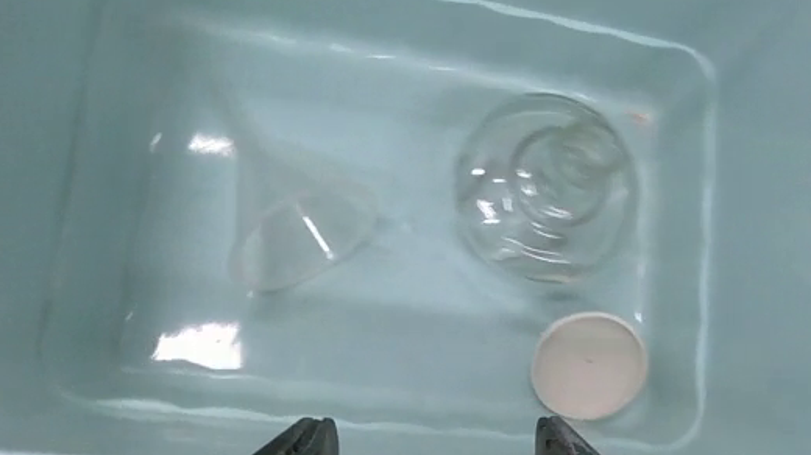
My fingers vs the teal bin at pixel column 47, row 366: how far apart, left to right in millimetres? No need to be exact. Number only. Use signs: + is right. Answer: -142
how far do the fingers have to go forward to get to the teal bin at pixel column 47, row 366
Answer in millimetres. No need to be exact. Number only. Answer: 64
